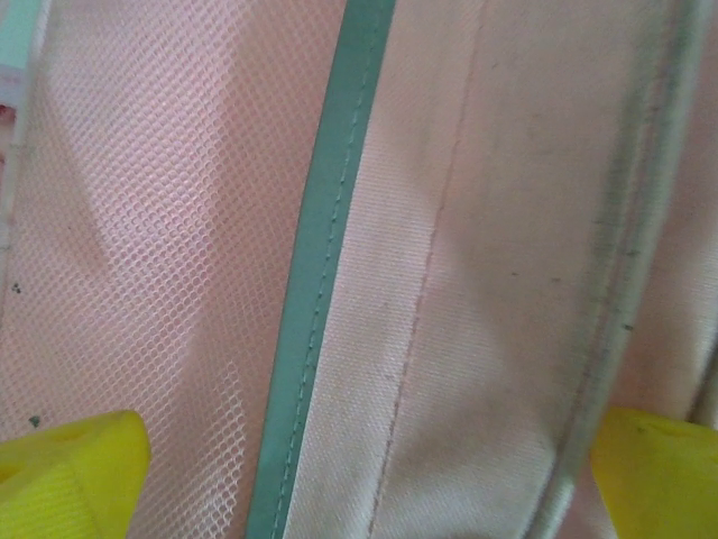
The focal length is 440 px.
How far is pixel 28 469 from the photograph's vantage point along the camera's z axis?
68 mm

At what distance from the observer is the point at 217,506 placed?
0.123 m

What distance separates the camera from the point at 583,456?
0.314 ft

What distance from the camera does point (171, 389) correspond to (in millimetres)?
121

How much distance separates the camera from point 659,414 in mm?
89

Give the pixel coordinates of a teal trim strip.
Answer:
[325,258]

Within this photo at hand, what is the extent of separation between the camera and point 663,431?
77 millimetres

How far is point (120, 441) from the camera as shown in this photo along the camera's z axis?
8.5 centimetres

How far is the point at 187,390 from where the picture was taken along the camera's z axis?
0.122 metres
